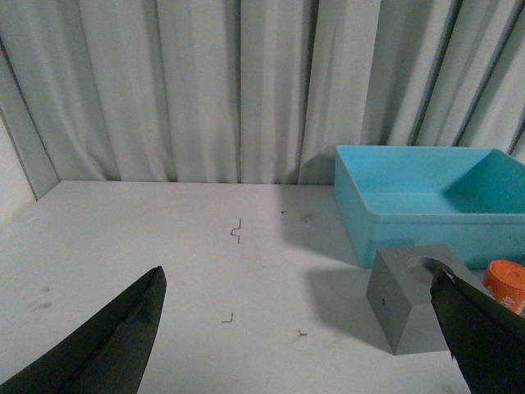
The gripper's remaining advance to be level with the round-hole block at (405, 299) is 0.157 metres.
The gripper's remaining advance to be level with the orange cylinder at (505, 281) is 0.184 metres.
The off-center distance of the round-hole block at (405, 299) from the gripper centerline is 0.135 metres to the right.
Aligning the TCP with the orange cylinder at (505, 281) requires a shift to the right.
